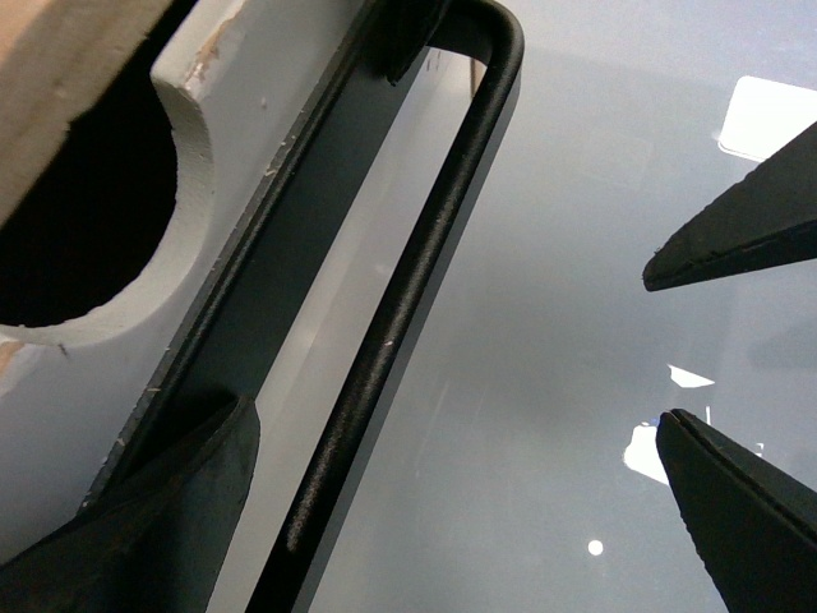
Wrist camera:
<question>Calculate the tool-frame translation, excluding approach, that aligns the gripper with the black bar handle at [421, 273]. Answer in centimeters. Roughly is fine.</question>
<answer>left by 1 centimeter; up by 3 centimeters</answer>
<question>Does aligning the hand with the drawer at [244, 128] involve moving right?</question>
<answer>no</answer>
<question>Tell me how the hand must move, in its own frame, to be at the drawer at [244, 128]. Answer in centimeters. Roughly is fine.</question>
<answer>left by 4 centimeters; up by 5 centimeters; forward by 1 centimeter</answer>
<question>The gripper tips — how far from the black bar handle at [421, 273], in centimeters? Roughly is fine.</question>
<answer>about 3 centimeters</answer>
